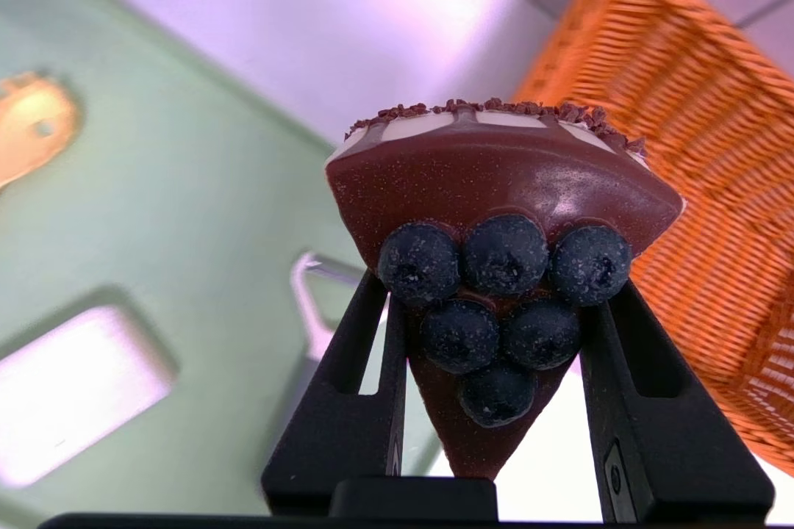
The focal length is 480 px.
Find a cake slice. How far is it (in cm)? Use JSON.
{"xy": [505, 203], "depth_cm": 8.3}
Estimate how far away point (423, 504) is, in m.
0.052
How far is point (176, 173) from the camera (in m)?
0.276
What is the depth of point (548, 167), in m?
0.080
